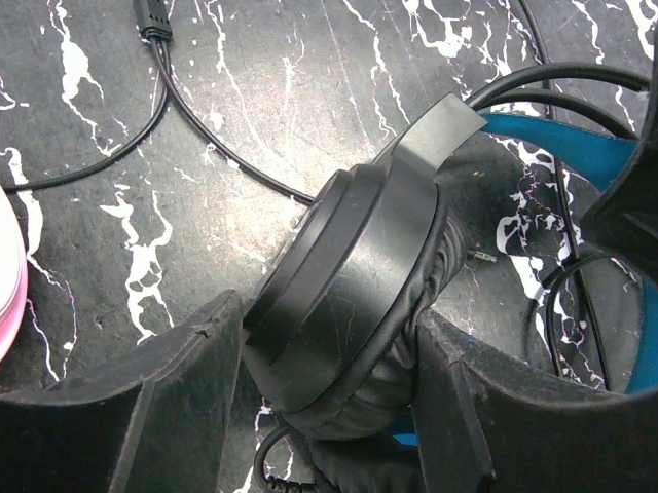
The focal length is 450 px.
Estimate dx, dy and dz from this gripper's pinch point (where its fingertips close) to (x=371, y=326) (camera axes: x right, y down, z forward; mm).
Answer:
(15, 4, -22)

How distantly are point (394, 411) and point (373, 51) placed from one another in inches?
7.24

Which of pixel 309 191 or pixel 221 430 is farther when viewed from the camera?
pixel 309 191

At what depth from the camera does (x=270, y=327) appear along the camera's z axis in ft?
0.444

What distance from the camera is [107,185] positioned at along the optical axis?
8.03 inches

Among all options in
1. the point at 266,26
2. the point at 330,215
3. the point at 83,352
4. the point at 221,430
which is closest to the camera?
the point at 221,430

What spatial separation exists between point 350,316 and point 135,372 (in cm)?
6.3

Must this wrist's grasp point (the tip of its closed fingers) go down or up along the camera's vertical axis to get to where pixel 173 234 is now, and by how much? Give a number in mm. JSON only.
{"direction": "up", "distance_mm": 25}

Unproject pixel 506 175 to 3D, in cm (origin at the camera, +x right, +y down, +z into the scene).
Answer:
(9.7, -3.9, 24.4)

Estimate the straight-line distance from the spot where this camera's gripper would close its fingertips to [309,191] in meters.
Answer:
0.086

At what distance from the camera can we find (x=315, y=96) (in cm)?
22.7

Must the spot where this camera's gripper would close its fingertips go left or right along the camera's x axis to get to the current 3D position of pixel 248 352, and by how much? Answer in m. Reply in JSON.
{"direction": "left", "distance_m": 0.023}

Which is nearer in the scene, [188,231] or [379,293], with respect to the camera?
[379,293]

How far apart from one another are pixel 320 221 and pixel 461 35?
0.170 m

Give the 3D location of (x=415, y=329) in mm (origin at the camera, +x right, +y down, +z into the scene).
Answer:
(23, 22, 119)

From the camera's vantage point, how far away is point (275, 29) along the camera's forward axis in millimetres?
226

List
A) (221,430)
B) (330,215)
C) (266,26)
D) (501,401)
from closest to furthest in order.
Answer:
(501,401) → (221,430) → (330,215) → (266,26)

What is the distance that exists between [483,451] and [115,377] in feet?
0.206

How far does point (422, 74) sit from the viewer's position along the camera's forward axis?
0.239 m

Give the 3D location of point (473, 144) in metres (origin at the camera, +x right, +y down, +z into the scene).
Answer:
(0.078, -0.055, 0.241)

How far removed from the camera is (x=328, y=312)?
5.05 inches

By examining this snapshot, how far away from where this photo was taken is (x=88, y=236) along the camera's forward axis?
20.0 cm

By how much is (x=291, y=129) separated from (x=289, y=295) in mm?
114

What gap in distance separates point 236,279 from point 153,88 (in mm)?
100

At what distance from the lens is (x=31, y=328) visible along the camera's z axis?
0.193 meters

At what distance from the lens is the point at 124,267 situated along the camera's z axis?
0.663 feet

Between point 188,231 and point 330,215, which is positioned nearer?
point 330,215
